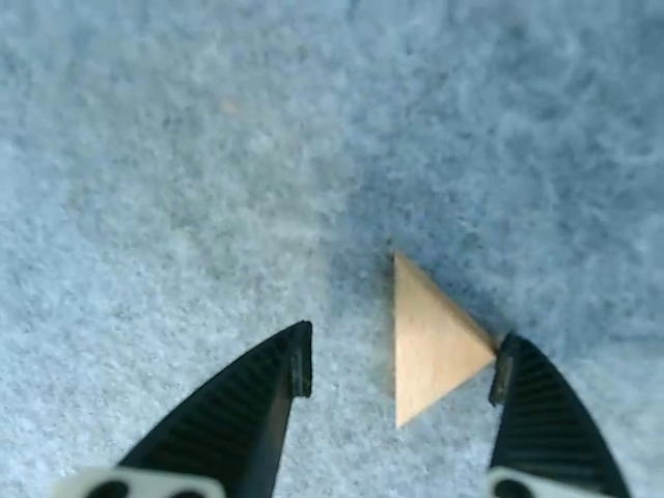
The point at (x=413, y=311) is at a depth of 11.7 centimeters.
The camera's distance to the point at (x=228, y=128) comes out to 11.7 centimeters.
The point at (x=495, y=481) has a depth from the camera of 7.7 centimeters.
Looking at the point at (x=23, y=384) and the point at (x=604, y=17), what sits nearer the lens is the point at (x=604, y=17).
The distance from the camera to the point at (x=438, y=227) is 11.0 centimeters.
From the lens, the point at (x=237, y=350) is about 14.4 centimeters away.
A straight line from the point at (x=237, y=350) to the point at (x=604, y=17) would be 12.4 centimeters long.
